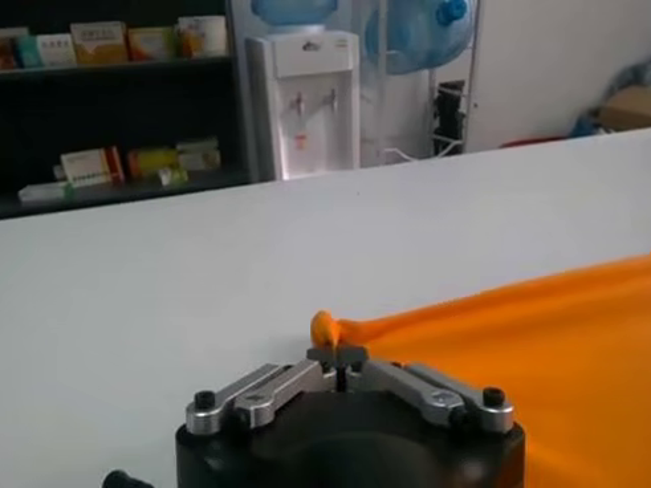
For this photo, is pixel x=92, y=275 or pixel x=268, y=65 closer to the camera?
Pixel x=92, y=275.
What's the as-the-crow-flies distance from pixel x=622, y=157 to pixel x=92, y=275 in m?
0.531 metres.
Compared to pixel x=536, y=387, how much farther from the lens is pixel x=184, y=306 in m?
0.066 metres.
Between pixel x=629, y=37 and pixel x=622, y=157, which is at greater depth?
Pixel x=629, y=37.
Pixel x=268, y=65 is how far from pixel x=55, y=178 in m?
0.909 metres.
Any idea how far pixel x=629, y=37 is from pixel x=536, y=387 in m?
2.475 metres.
